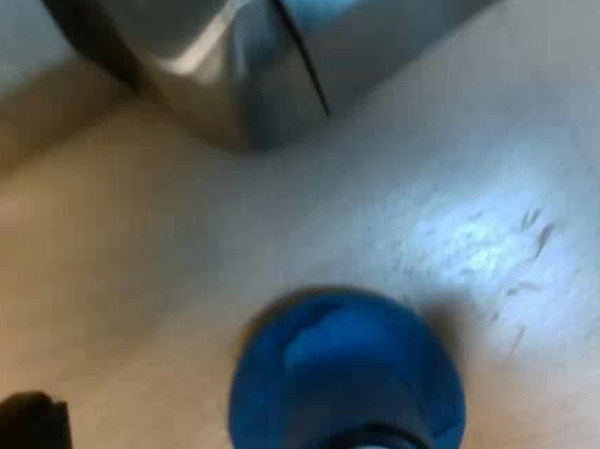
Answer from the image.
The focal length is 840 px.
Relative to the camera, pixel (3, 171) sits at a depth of 182 millimeters.
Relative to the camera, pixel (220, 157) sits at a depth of 186 millimeters.
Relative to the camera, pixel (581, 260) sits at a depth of 188 millimeters.
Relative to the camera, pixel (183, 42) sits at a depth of 133 millimeters.
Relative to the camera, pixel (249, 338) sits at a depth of 188 millimeters.
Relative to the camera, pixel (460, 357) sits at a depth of 189 millimeters.
